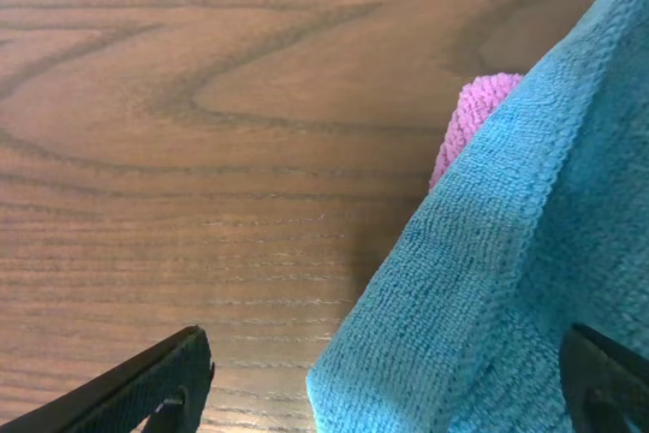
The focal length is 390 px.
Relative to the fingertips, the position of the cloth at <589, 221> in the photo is higher.
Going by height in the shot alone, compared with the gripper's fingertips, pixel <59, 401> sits lower.
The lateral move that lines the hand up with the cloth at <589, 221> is 6 cm to the right.
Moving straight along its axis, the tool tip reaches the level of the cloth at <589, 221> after 3 cm.
